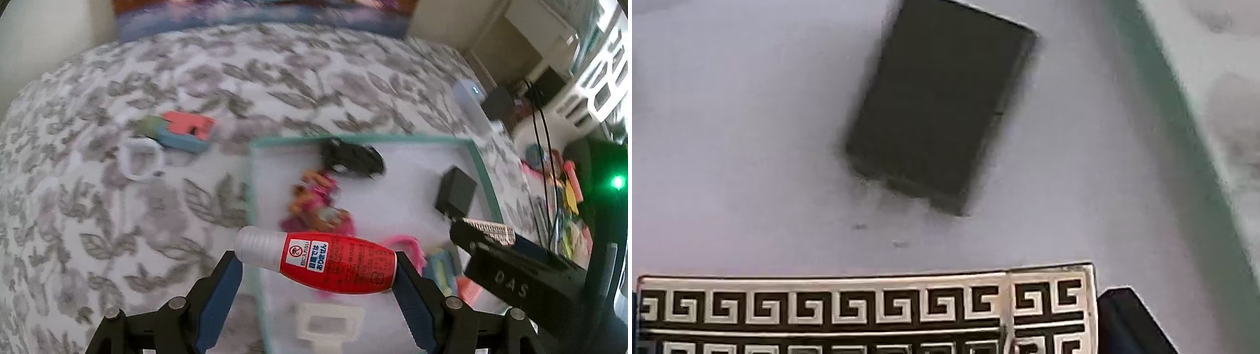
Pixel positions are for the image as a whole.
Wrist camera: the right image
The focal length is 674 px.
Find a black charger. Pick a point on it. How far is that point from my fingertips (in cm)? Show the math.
Where the fingertips would meet: at (864, 295), depth ≈ 12.9 cm
Black charger: at (941, 100), depth ≈ 17.5 cm
Ahead = object depth - fingertip depth = 17.5 - 12.9 = 4.6 cm
Right of the fingertips ≈ 2.1 cm
Down from the fingertips ≈ -3.9 cm
Total distance = √(ahead² + right² + down²) = √(4.6² + 2.1² + (-3.9)²) = 6.4 cm
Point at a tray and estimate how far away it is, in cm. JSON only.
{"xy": [1133, 6], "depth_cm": 18.3}
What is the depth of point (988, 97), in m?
0.174
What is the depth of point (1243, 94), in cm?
19.9
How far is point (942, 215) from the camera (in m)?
0.191
